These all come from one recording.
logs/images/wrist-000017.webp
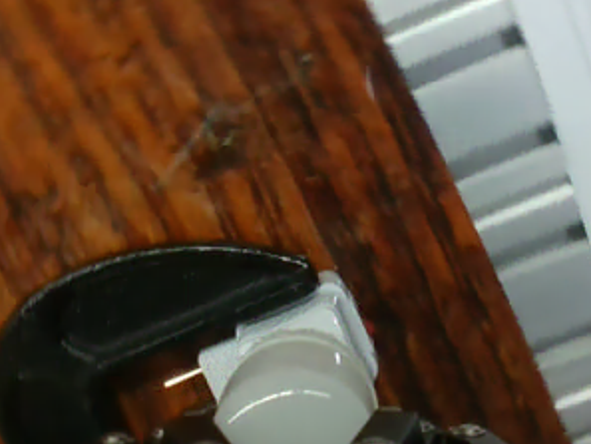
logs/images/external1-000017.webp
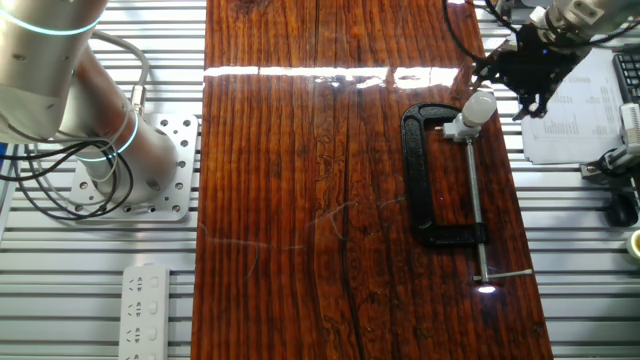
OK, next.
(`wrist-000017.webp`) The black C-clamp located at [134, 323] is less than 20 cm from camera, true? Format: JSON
{"value": false}
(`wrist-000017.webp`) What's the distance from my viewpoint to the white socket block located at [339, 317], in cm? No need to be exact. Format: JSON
{"value_cm": 33}
